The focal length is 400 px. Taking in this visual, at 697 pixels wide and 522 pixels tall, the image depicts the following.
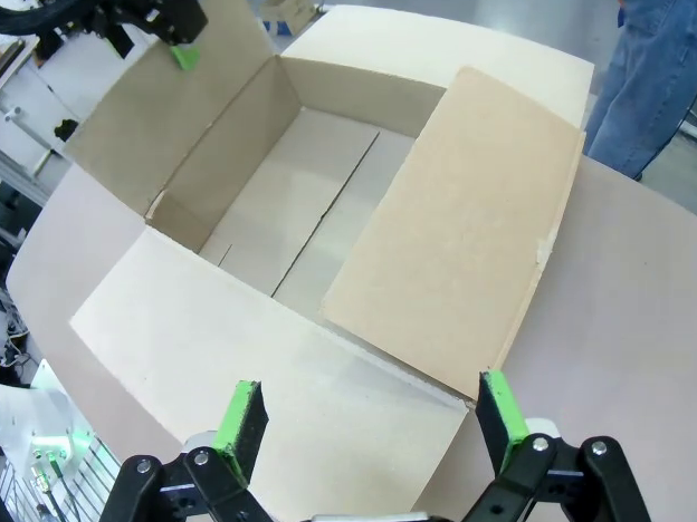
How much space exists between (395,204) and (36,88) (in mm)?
4300

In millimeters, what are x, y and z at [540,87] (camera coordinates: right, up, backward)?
(178, 164, -325)

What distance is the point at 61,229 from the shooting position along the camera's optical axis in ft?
1.870

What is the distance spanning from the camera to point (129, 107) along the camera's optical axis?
0.305 metres

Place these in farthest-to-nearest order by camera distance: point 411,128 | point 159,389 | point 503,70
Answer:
point 411,128
point 503,70
point 159,389

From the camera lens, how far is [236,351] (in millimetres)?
287

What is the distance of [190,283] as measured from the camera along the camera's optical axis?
1.065ft

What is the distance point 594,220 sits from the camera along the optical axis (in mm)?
359

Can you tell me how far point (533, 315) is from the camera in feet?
1.129

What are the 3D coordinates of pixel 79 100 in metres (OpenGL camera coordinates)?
(-1.968, 1.188, -2.336)

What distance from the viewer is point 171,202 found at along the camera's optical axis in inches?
15.44

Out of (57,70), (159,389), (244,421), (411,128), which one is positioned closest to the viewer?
(244,421)

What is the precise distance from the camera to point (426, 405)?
244 mm

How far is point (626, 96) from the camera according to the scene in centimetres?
71.8

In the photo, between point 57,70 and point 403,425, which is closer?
point 403,425

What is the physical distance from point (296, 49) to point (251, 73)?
0.063 meters

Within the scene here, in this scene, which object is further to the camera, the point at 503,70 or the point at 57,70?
the point at 57,70

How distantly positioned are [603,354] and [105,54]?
3.594 m

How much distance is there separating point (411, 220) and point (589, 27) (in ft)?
6.246

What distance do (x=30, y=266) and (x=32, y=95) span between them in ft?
11.862

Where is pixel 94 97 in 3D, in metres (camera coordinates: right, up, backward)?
(-1.790, 1.165, -2.290)

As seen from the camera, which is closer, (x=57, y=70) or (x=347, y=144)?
(x=347, y=144)

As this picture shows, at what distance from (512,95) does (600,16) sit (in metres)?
1.892
